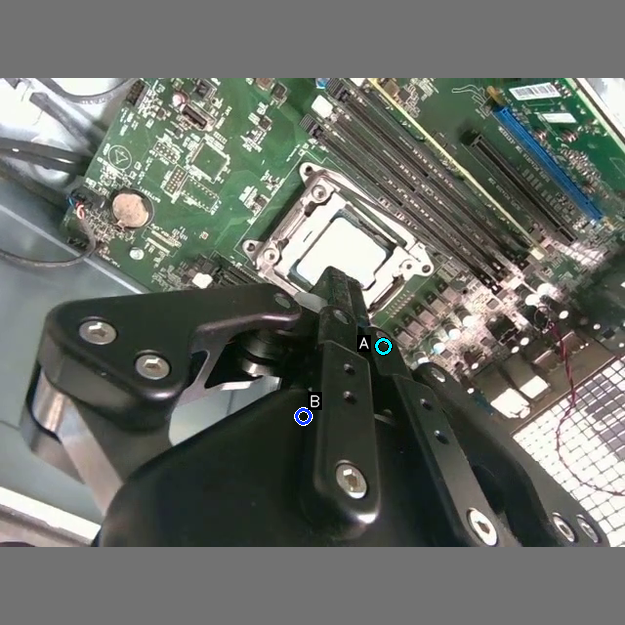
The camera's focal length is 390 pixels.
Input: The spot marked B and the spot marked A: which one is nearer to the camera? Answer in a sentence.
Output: For the spot marked B versus the spot marked A, closer to the camera is the spot marked B.
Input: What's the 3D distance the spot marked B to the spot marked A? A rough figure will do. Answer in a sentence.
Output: Measured in 3D, the distance from the spot marked B to the spot marked A is 48 mm.
